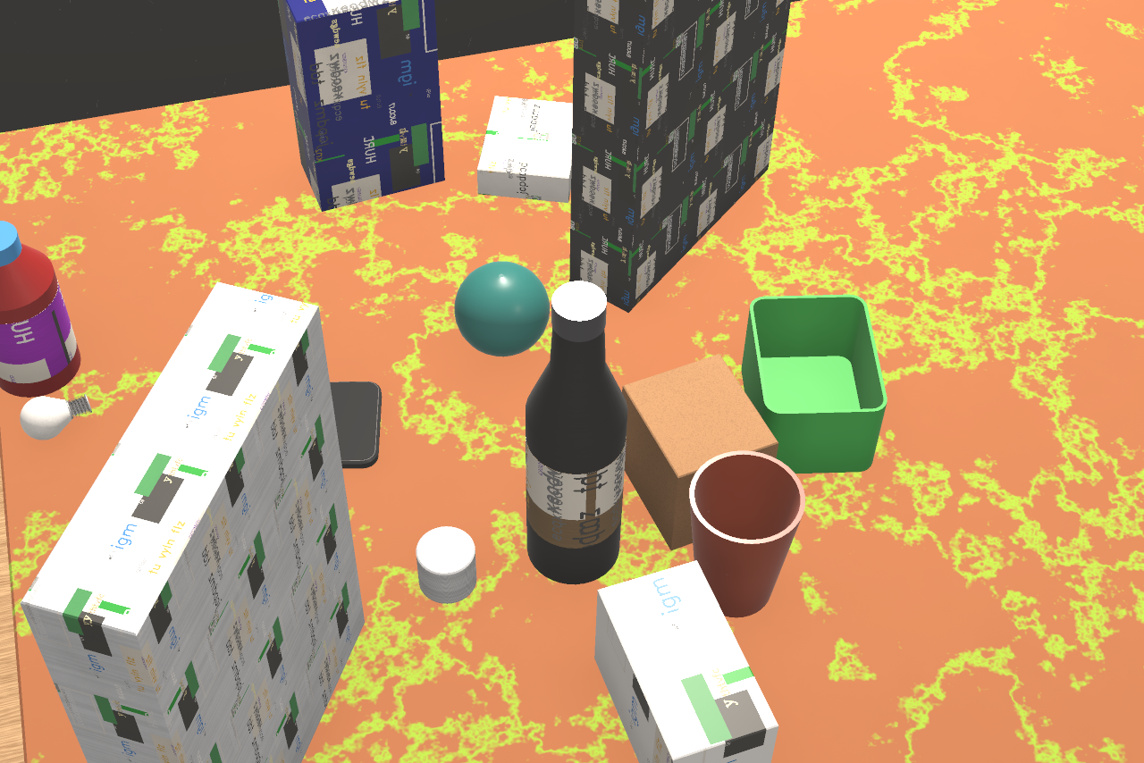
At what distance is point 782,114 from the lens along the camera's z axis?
1.380 m

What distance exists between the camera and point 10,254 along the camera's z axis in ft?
3.604

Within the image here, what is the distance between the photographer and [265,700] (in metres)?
0.906

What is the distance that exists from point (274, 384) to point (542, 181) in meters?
0.524

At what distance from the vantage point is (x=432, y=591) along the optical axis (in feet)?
3.487

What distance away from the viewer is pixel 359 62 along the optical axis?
120.8 cm

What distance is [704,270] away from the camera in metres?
1.264

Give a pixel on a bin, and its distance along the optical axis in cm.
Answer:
[816,374], 119.5 cm

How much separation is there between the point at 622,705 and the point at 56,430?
0.429 m

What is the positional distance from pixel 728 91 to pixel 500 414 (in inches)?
10.95

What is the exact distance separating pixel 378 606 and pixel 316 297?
0.274m

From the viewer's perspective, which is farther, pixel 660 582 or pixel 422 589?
pixel 422 589

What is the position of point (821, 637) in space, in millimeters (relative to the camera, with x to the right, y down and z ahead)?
(155, 159, 1059)

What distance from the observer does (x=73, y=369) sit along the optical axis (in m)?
1.185

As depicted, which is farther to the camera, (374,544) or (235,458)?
(374,544)

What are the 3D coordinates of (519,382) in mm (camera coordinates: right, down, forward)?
(-37, 1, 1191)

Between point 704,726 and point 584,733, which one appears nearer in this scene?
point 704,726

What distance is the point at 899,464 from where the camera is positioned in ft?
3.767
